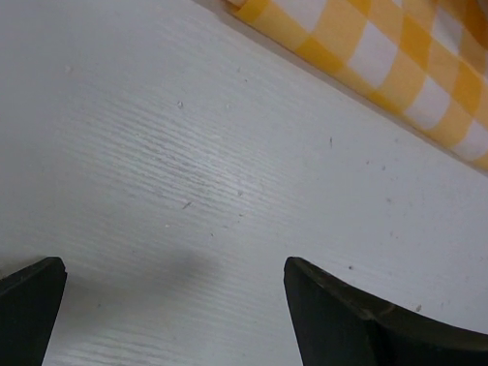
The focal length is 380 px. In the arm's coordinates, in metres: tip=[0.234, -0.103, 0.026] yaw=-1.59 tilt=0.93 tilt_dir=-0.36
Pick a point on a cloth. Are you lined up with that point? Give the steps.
Cloth: at (415, 48)
Spot straight below the gripper: (160, 259)
Offset right in the picture ~ 0.142 m
Offset up in the picture ~ 0.110 m
Picture right, in the arm's axes = (cos(yaw), sin(yaw)) = (cos(-1.59), sin(-1.59)) = (-0.019, -1.000)
Picture up, in the arm's axes = (-sin(yaw), cos(yaw)) = (1.000, -0.019)
Move = offset right * picture right + offset up * picture up = 0.142 * (-0.019, -1.000) + 0.110 * (1.000, -0.019) = (0.107, -0.144) m
Goal = tip + move = (0.234, -0.103) + (0.107, -0.144) = (0.341, -0.247) m
Distance to move = sqrt(0.107**2 + (-0.144)**2) = 0.179 m
Lined up (within 0.02 m)? 0.179 >= 0.02, so no
